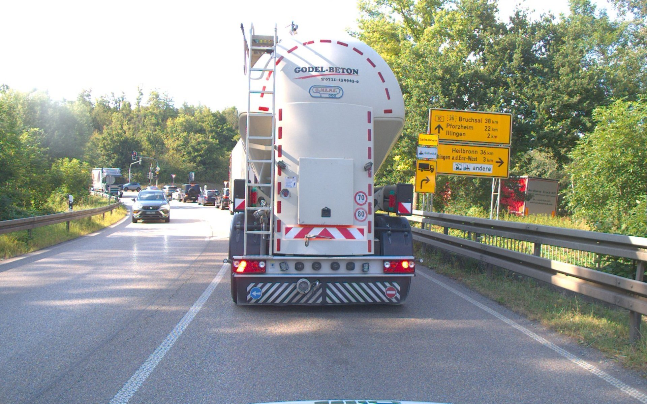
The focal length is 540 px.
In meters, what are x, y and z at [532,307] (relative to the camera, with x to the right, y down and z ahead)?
(2.81, 1.43, 7.50)

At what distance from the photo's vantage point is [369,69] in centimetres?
755

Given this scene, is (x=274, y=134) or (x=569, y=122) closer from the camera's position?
(x=274, y=134)

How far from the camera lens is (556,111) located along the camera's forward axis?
936 inches

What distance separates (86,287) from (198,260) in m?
3.96

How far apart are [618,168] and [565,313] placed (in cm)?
1088

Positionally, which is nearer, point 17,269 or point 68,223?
point 17,269

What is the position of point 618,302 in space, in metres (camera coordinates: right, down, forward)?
(3.16, 1.08, 5.93)

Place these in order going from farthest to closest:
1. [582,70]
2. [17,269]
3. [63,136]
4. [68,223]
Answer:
[63,136], [582,70], [68,223], [17,269]

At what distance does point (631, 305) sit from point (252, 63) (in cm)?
555

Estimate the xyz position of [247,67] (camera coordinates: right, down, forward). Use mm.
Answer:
(-1137, -1759, 7653)

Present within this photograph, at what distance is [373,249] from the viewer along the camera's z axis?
23.7 feet

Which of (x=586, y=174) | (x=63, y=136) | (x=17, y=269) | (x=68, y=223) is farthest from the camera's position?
(x=63, y=136)

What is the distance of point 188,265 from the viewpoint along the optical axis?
459 inches

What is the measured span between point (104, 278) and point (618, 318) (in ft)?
27.3

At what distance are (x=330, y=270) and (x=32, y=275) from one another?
6.39 metres

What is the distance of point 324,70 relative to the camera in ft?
24.3

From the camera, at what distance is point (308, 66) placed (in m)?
7.49

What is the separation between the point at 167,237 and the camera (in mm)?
19198

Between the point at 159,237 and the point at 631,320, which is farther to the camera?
the point at 159,237

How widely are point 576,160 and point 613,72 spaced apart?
56.6 feet

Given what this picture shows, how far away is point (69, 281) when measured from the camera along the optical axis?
9.40 metres

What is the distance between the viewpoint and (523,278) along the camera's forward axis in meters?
9.47
